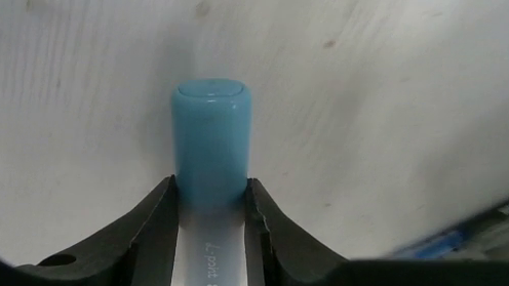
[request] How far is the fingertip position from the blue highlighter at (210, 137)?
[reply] 3.0 centimeters
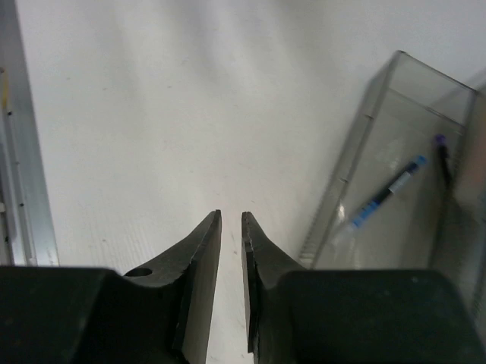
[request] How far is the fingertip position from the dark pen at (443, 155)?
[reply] 29.3 centimeters
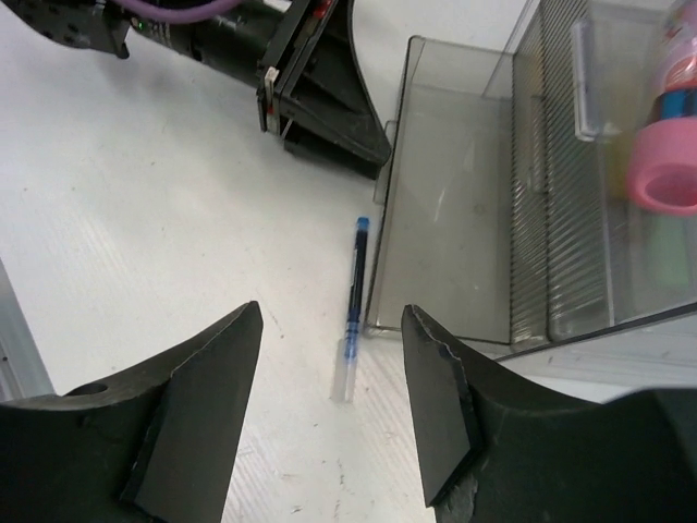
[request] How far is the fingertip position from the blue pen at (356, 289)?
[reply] 17.5 centimeters
